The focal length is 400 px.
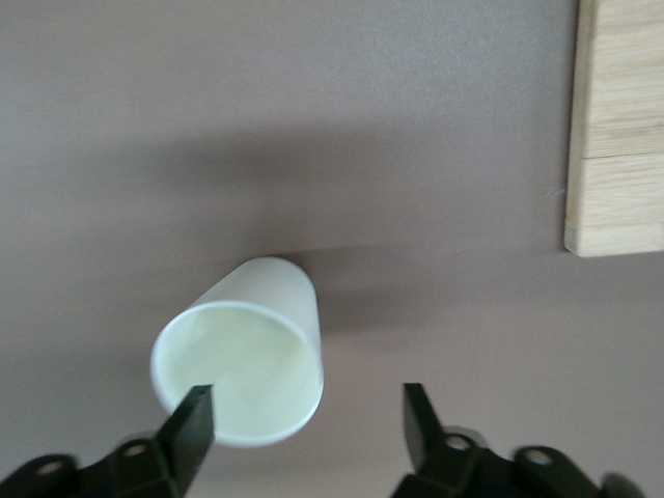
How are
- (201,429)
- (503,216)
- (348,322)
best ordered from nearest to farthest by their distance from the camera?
(201,429)
(503,216)
(348,322)

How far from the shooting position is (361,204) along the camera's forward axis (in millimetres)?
225

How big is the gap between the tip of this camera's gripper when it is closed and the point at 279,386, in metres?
0.040

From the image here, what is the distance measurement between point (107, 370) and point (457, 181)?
254 millimetres

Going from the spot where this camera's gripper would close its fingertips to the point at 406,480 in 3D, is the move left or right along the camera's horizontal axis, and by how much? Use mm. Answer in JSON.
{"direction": "right", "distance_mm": 27}

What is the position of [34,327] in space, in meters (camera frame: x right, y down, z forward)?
(-0.195, 0.050, 0.259)

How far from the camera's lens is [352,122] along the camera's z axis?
0.211 m

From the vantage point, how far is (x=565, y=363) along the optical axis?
0.829ft

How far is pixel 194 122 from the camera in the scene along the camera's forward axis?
0.214 meters

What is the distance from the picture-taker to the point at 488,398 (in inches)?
10.37

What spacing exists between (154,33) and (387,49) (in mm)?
118

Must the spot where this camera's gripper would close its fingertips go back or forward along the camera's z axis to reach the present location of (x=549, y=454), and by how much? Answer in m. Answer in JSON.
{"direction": "back", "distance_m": 0.065}

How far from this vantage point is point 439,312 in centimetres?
24.4

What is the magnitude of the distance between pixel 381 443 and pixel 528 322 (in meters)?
0.130

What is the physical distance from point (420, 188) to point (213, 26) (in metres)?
0.135

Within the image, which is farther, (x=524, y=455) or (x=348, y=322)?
(x=348, y=322)

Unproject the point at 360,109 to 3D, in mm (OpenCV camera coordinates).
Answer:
(14, -73, 209)

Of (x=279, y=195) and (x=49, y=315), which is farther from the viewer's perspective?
(x=49, y=315)

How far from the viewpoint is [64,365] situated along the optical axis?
26.8 centimetres

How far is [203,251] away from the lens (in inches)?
9.34

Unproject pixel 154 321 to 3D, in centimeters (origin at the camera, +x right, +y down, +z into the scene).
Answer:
(-11.5, 4.5, 25.4)

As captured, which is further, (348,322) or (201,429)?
(348,322)

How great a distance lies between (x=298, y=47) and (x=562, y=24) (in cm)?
12.9

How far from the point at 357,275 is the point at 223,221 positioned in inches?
3.30

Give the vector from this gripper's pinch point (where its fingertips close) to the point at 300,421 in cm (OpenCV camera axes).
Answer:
(-0.4, 1.7, 1.5)

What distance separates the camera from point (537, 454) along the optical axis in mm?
100

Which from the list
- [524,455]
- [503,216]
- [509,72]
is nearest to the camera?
[524,455]
